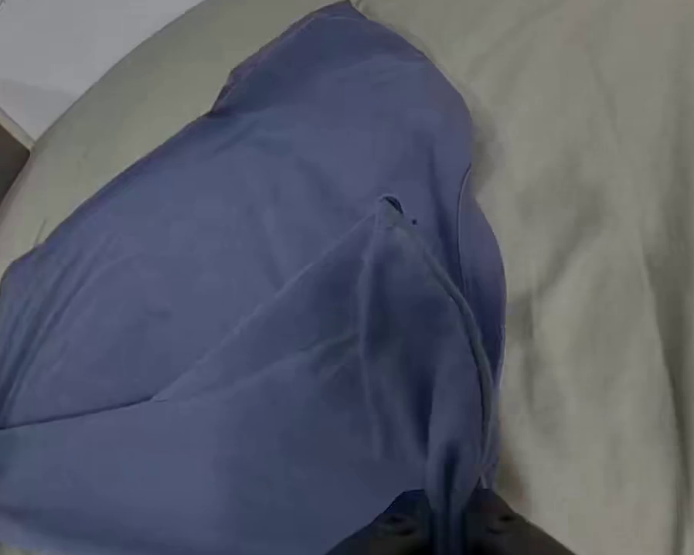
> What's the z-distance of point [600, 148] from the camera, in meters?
0.20 m from the camera.
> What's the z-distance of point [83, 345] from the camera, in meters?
0.32 m from the camera.
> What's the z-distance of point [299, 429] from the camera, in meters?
0.19 m from the camera.
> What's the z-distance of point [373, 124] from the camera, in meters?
0.28 m from the camera.
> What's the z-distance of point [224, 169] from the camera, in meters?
0.35 m from the camera.
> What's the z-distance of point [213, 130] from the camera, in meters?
0.39 m from the camera.
